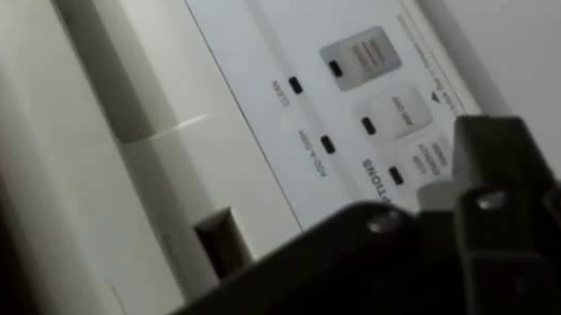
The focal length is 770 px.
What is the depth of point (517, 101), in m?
0.28
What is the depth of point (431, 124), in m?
0.25
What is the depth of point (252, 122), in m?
0.24
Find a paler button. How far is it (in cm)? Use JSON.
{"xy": [400, 113], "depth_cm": 25.3}
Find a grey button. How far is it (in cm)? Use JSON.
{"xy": [375, 53], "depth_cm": 26.0}
